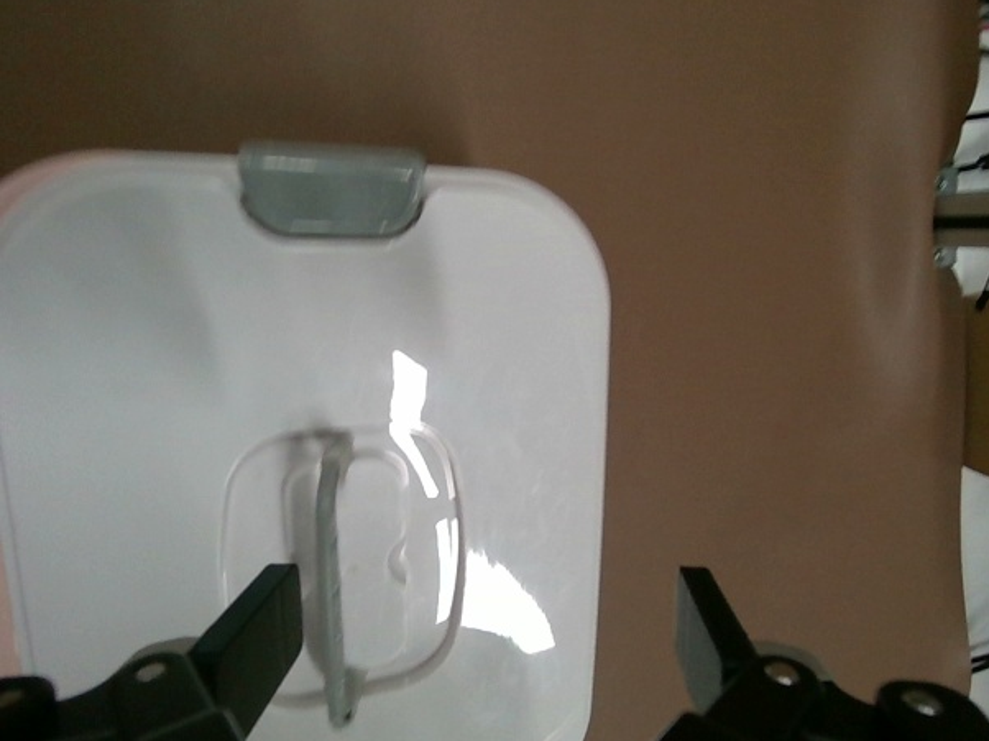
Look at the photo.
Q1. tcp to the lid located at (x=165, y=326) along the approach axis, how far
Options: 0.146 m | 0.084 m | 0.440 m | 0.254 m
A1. 0.084 m

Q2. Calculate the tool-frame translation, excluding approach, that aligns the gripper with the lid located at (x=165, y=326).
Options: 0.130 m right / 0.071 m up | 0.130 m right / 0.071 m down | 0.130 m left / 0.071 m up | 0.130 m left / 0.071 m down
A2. 0.130 m left / 0.071 m up

